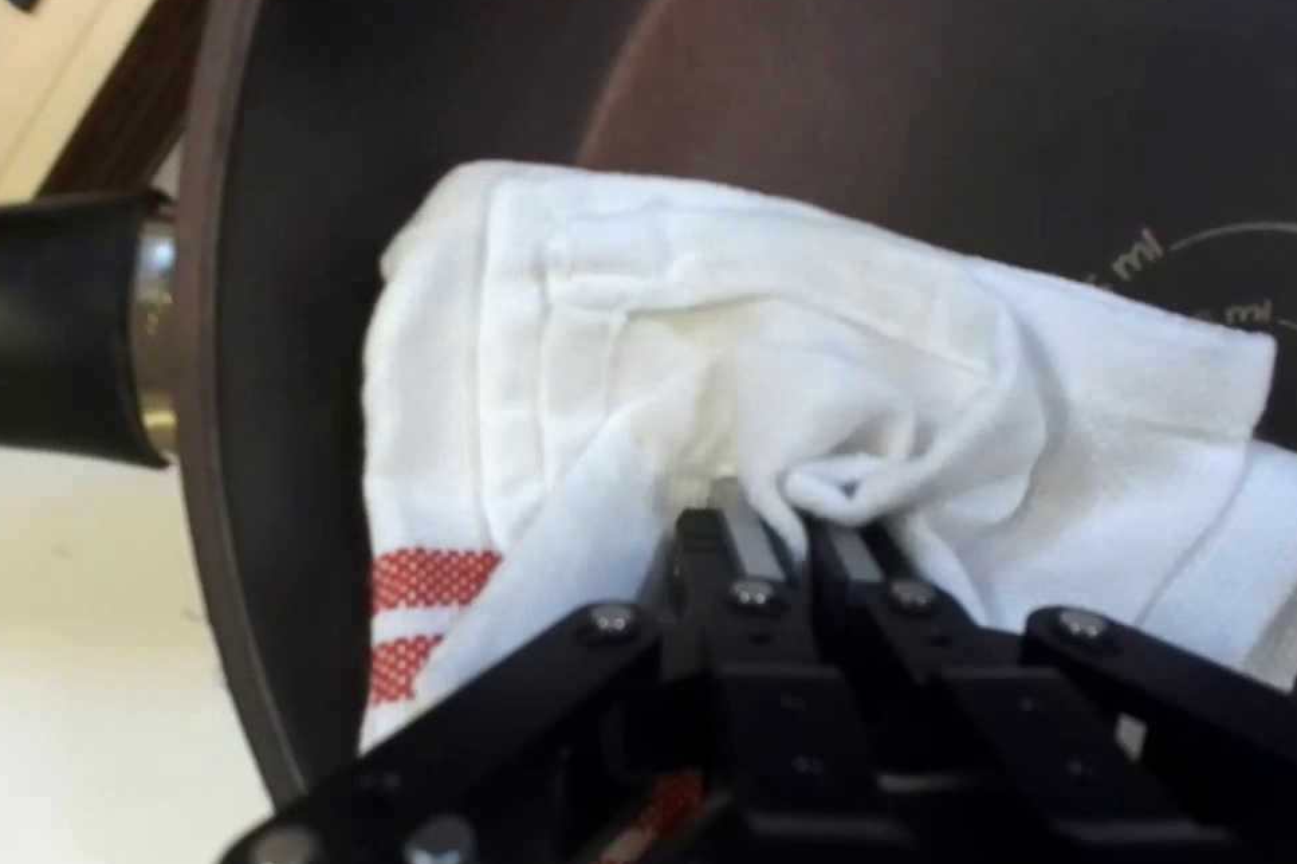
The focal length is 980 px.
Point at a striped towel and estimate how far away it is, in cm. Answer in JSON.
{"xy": [856, 364], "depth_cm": 14.9}
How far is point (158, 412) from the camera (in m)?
0.147
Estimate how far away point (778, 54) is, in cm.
16.9
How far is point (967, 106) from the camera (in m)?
0.165
